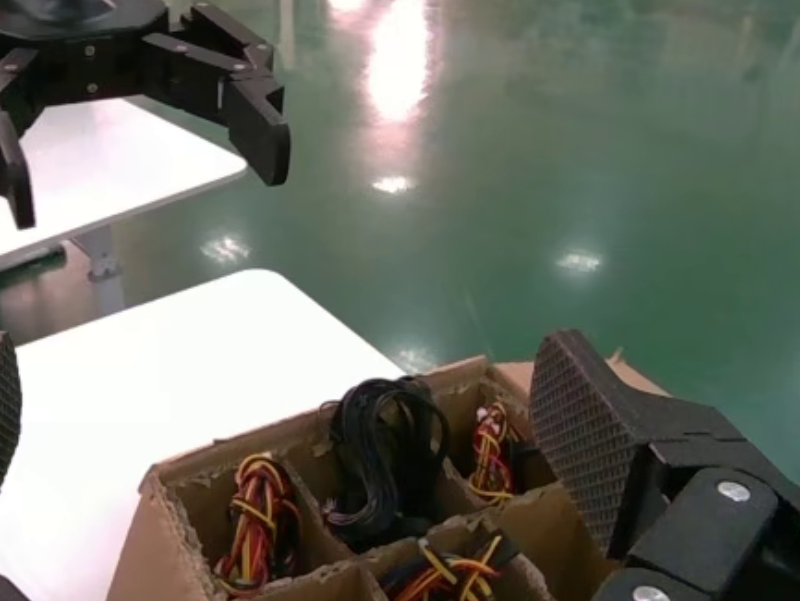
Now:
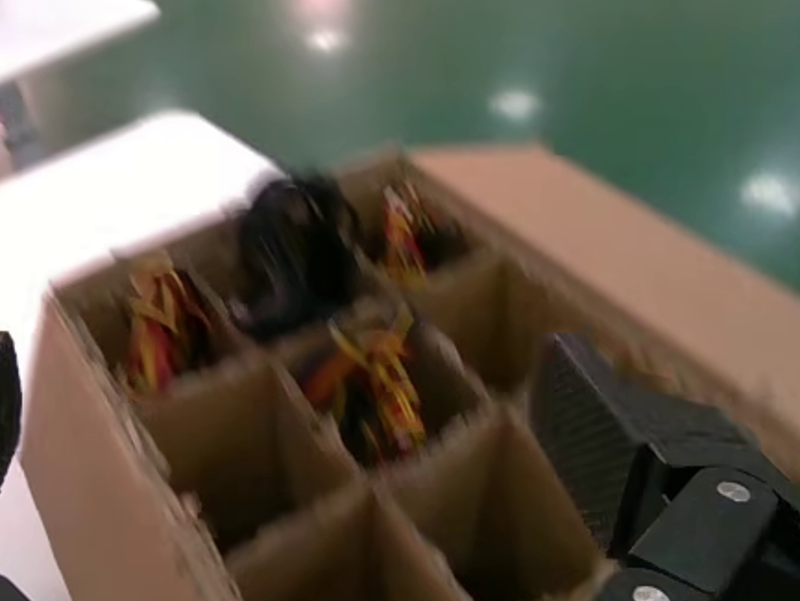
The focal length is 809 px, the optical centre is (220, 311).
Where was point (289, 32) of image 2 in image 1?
[362, 183]
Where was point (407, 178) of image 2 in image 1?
[495, 391]
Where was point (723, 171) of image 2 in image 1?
[796, 355]
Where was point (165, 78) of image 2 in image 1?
[240, 219]
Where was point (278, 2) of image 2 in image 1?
[352, 153]
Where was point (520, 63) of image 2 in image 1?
[588, 230]
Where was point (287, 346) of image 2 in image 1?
[375, 551]
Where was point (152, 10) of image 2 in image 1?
[242, 167]
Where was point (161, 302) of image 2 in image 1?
[261, 497]
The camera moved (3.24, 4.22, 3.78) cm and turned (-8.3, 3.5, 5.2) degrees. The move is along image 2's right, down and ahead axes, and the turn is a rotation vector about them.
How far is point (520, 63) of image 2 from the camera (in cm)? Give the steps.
In image 1: (588, 230)
Lens distortion: small
Without the rotation = (588, 230) rotated by (8.3, -3.5, -5.2) degrees = (525, 81)
Disparity in y = 81 - 63 = 18 px
Pixels from centre = 81 - 311 = -230 px
Depth = (focal length * move down - pixels from centre * move ahead) / disparity = (809 * 4.22 - (-230) * 3.78) / 18 = (3413.98 - (-869.4)) / 18 = 4283.38 / 18 = 238.0 cm
